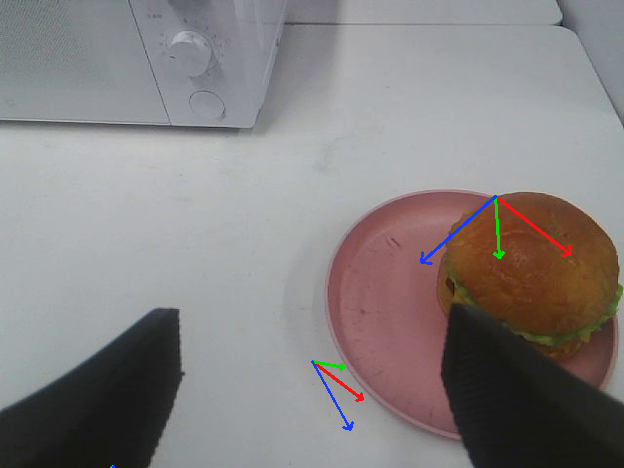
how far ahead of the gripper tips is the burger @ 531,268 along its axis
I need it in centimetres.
16.4
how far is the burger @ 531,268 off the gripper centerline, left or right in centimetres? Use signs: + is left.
-13.7
